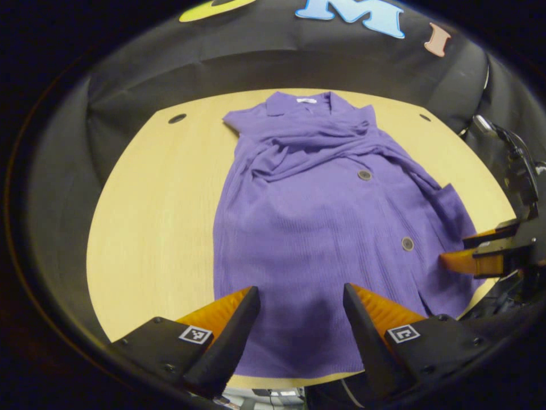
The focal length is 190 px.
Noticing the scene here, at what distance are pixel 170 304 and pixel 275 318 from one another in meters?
0.135

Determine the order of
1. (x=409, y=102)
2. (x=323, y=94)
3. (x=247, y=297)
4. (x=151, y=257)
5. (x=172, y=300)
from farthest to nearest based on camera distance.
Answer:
(x=409, y=102), (x=323, y=94), (x=151, y=257), (x=172, y=300), (x=247, y=297)

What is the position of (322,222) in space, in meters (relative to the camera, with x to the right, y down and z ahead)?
(0.061, 0.025, 0.217)

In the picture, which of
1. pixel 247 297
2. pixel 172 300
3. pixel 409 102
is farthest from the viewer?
pixel 409 102

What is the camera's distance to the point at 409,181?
0.250 m

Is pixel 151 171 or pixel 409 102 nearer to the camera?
pixel 151 171

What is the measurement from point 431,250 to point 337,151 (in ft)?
0.787

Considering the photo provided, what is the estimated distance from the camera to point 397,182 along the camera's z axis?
25.2 centimetres

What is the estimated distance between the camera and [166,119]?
0.481 m

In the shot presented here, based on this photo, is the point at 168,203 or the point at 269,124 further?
the point at 269,124

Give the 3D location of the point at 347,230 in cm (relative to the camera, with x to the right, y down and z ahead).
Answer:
(9.2, 3.6, 20.9)

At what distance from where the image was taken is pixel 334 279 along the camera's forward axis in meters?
0.175

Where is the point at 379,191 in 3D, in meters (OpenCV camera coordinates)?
(0.163, -0.026, 0.244)

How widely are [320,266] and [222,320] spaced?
0.131 meters

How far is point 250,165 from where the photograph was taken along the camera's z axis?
0.264 metres

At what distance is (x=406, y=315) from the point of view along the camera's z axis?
66mm

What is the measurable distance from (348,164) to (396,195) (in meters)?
0.099

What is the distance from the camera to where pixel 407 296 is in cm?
14.6

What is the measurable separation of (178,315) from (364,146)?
0.425 metres

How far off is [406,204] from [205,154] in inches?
14.73

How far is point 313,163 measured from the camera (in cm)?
28.0

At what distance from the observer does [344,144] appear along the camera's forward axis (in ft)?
0.950

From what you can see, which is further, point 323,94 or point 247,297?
point 323,94
